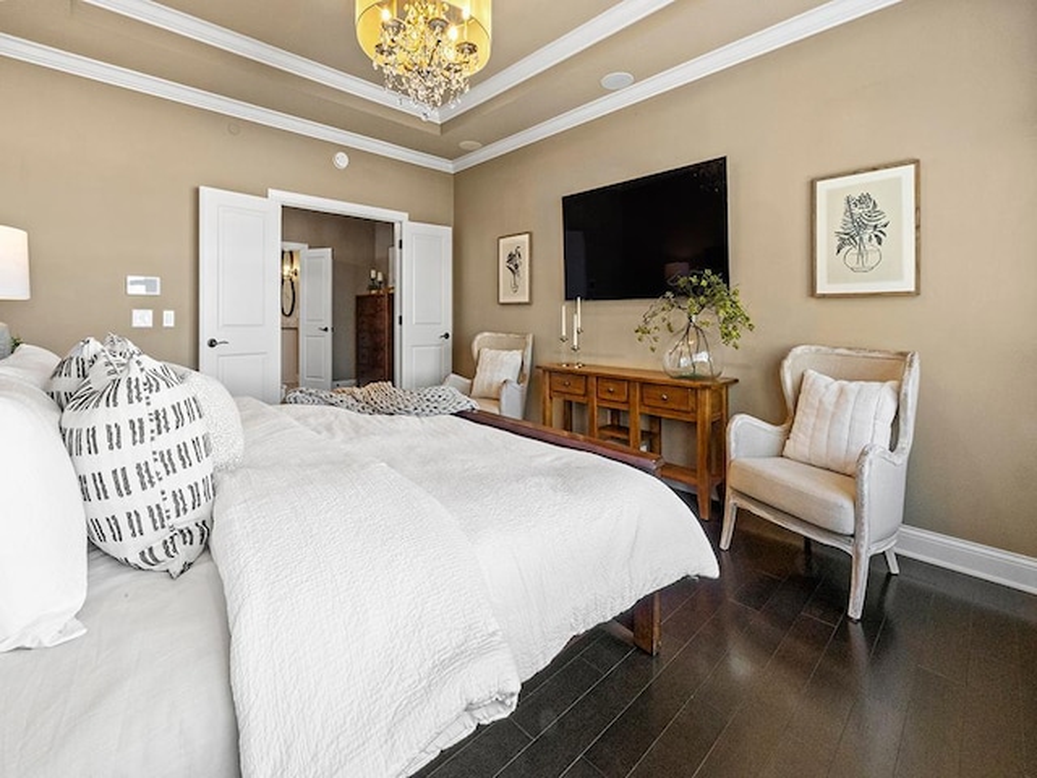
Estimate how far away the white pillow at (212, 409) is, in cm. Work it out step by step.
Edge pixels: (175, 364), (222, 471)
True span ≈ 30.7 cm
Span in the image = sqrt((222 - 175)^2 + (471 - 364)^2) = 117 px
Focal length ≈ 500 px
Depth = focal length * true span / span in the image = 500 * 30.7 / 117 = 131.2 cm
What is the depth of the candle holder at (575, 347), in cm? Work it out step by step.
Edge pixels: (574, 321), (575, 368)
True span ≈ 38.3 cm
Span in the image = sqrt((575 - 574)^2 + (368 - 321)^2) = 47 px
Depth = focal length * true span / span in the image = 500 * 38.3 / 47 = 407.4 cm
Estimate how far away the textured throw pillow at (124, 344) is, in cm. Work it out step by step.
Edge pixels: (103, 340), (142, 354)
True span ≈ 12.1 cm
Span in the image = sqrt((142 - 103)^2 + (354 - 340)^2) = 41 px
Depth = focal length * true span / span in the image = 500 * 12.1 / 41 = 147.6 cm
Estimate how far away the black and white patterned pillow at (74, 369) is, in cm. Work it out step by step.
Edge pixels: (95, 338), (51, 398)
True span ≈ 19.9 cm
Span in the image = sqrt((95 - 51)^2 + (398 - 338)^2) = 74 px
Depth = focal length * true span / span in the image = 500 * 19.9 / 74 = 134.5 cm
